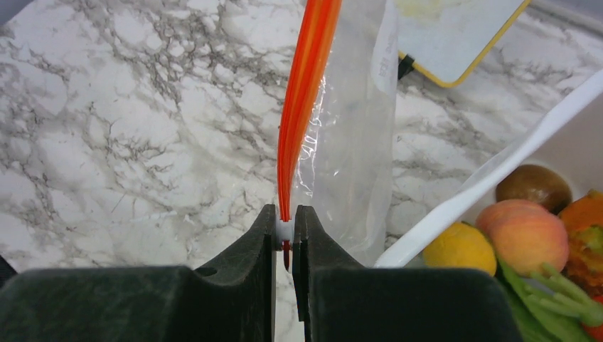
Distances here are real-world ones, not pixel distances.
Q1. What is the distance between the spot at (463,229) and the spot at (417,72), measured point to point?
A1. 24.3 cm

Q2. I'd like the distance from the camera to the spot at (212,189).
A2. 39.5 cm

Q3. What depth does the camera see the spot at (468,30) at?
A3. 36.0 cm

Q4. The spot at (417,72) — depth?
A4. 42.9 cm

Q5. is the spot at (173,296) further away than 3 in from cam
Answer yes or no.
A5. no

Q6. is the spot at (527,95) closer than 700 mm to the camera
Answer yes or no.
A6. yes

